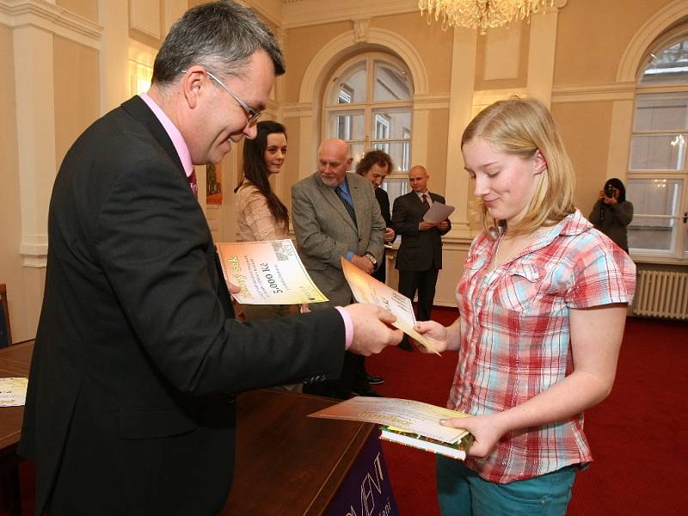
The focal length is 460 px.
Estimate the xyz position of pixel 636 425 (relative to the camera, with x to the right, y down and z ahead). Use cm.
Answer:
(195, 111, 304)

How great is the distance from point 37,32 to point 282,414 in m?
3.31

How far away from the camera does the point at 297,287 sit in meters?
1.13

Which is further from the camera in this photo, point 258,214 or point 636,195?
point 636,195

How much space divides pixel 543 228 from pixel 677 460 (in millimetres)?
2511

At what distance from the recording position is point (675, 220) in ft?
19.3

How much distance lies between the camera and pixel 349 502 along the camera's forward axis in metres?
1.15

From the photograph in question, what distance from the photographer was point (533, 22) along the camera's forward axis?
5652 millimetres

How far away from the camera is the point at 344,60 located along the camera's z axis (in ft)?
23.2

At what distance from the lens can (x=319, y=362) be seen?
0.79m

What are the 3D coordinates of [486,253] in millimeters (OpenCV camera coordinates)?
(362, -12, 1165)

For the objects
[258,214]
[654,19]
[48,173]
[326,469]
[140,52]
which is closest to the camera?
[326,469]

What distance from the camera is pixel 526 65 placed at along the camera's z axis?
576 centimetres

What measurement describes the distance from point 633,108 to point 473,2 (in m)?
2.53

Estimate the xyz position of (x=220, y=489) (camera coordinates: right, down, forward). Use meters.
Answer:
(-0.24, 0.45, 0.90)

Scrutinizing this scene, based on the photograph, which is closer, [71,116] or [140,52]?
[71,116]

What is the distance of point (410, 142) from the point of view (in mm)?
6867

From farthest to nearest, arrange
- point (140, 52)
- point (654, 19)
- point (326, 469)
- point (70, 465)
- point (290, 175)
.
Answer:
point (290, 175) → point (654, 19) → point (140, 52) → point (326, 469) → point (70, 465)

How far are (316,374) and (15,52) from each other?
12.1 ft

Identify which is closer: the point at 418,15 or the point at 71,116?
the point at 71,116

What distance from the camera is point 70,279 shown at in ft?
2.42

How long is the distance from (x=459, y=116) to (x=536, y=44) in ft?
3.98

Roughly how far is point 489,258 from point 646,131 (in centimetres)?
612
